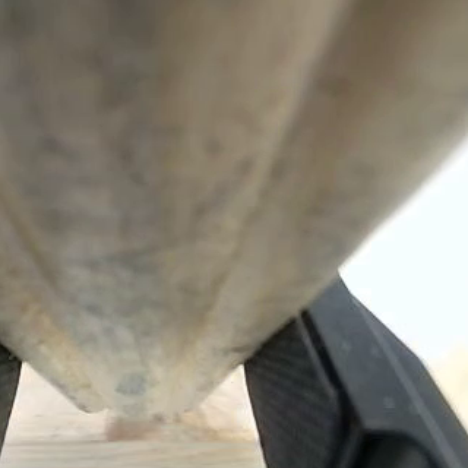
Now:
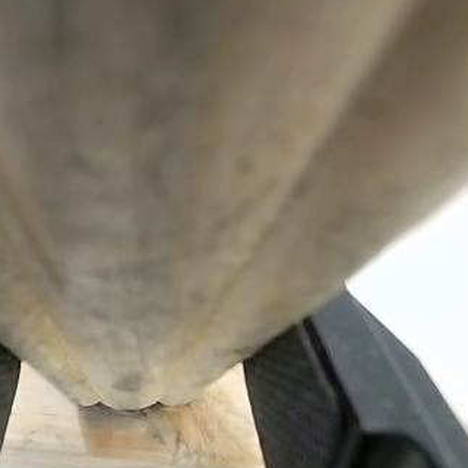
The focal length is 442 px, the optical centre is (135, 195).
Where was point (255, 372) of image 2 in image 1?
on the gripper
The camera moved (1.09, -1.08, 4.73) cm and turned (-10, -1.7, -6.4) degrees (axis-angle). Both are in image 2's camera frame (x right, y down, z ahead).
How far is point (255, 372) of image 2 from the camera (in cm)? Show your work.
Same point in image 1: it moves with the camera, so can't triangulate
Depth ≈ 7.5 cm
